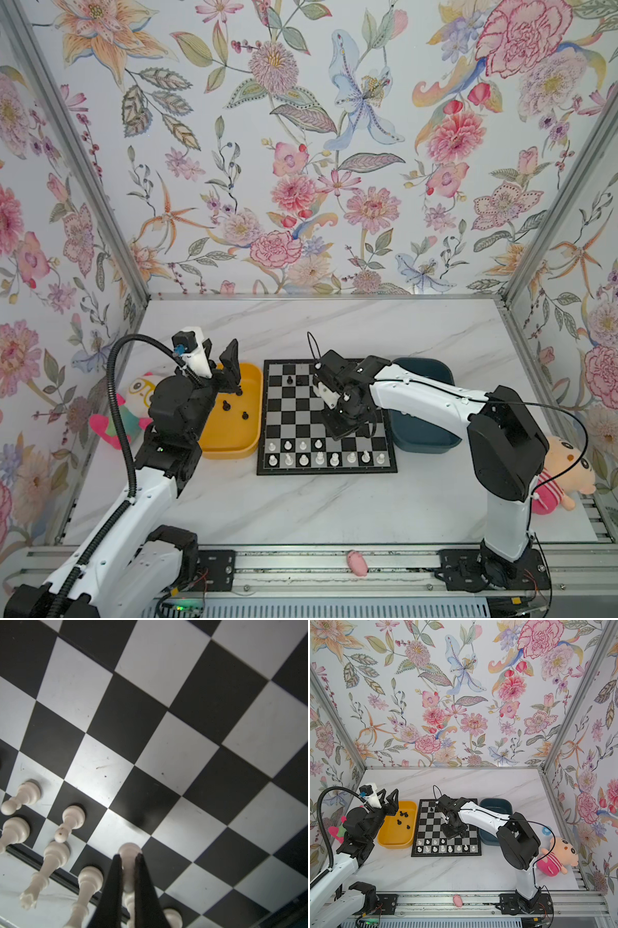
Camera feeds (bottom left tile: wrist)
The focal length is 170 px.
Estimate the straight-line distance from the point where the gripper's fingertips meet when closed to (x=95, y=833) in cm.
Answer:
4.0

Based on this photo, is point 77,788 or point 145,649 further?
point 77,788

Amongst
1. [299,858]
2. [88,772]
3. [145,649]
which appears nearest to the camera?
[145,649]

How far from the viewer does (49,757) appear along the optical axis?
0.10 metres

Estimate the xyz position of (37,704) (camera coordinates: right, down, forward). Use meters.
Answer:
(-0.072, -0.040, 0.095)

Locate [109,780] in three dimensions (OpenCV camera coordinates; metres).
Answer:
(-0.030, 0.004, 0.111)

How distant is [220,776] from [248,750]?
2.0cm

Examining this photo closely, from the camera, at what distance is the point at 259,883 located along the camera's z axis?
139mm

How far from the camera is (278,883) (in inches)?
5.45

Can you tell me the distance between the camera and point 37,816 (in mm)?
120

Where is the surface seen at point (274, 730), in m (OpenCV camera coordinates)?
(0.063, -0.022, 0.104)

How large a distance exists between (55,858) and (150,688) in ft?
0.42

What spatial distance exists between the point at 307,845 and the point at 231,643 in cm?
12.3

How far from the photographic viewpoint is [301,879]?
13.7 centimetres

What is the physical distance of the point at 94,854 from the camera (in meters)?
0.13

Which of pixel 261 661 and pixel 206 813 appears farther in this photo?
pixel 206 813

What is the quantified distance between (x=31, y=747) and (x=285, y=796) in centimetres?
16.0

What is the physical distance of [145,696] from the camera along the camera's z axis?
95 millimetres

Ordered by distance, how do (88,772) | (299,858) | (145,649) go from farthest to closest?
(299,858) → (88,772) → (145,649)

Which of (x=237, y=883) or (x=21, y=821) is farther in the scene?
(x=237, y=883)

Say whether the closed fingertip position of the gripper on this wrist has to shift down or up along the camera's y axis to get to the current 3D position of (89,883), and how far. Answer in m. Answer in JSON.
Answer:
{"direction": "down", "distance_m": 0.032}

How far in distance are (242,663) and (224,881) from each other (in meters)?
0.13

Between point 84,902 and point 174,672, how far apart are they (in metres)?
0.15

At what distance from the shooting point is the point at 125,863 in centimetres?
9.1

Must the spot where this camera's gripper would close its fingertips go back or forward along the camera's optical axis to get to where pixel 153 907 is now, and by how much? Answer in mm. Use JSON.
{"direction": "back", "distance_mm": 32}

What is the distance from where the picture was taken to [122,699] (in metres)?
0.10

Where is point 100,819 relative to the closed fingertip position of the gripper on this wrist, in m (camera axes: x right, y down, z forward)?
(-0.022, -0.016, 0.026)
